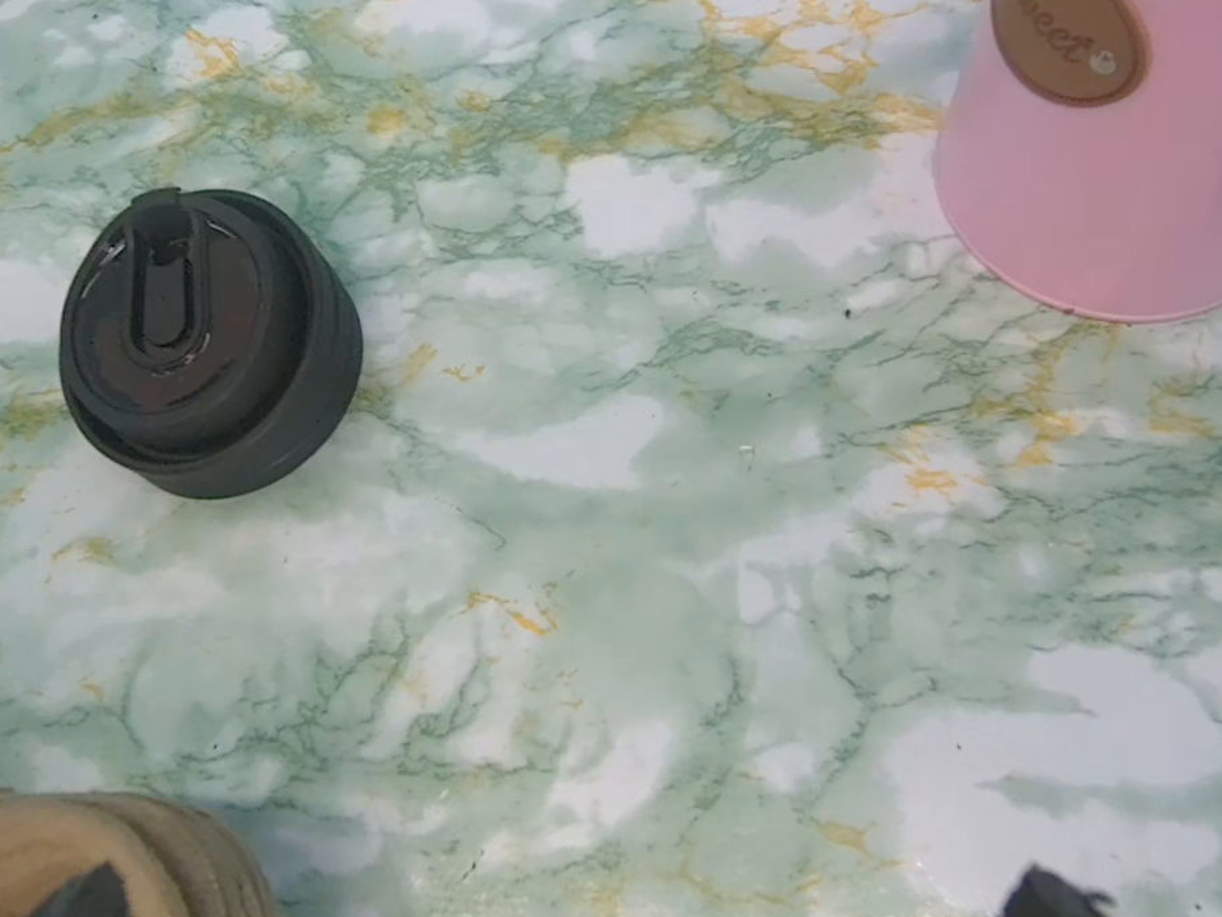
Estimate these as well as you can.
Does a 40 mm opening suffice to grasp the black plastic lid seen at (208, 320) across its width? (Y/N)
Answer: N
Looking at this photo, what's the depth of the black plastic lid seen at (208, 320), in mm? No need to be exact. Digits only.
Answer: 269
